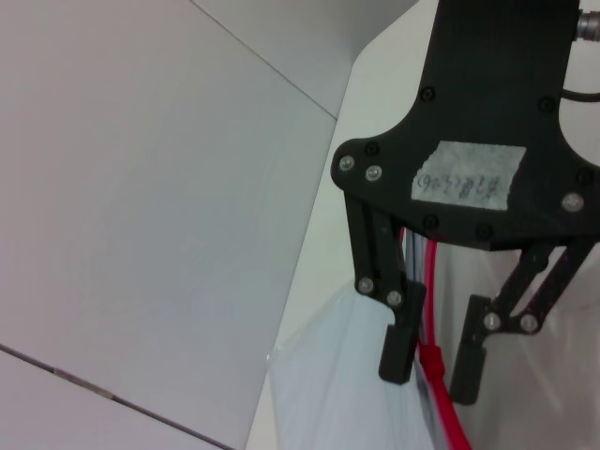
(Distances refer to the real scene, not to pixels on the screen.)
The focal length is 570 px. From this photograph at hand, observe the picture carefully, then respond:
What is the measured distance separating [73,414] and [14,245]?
0.381 feet

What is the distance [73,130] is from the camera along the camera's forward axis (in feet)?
1.370

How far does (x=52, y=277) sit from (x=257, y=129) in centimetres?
22.8

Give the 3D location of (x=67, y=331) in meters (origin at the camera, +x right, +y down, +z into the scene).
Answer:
(-0.150, 0.069, 0.380)

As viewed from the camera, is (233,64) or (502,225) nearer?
(502,225)

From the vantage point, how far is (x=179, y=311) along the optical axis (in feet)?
1.422

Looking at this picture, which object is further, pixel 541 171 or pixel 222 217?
pixel 222 217

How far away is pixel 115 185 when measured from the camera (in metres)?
0.428

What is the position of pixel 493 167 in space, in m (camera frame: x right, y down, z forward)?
(0.051, -0.016, 0.148)

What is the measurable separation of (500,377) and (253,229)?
10.87 inches

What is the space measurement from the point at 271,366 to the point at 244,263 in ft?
0.284

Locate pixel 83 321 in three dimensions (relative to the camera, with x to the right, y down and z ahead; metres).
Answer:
(-0.142, 0.063, 0.388)

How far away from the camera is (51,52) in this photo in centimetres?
42.3

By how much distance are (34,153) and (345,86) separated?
33.9 centimetres

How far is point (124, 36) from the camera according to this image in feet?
1.523

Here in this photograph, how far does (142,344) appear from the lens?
1.344ft

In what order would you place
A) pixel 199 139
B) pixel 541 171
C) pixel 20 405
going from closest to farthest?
pixel 541 171 < pixel 20 405 < pixel 199 139

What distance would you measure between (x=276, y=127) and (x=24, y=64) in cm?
22.1

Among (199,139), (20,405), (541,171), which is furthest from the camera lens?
(199,139)

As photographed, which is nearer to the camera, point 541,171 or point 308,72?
point 541,171

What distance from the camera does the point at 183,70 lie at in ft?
1.616

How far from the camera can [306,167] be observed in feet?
1.810

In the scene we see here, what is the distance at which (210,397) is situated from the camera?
0.431m
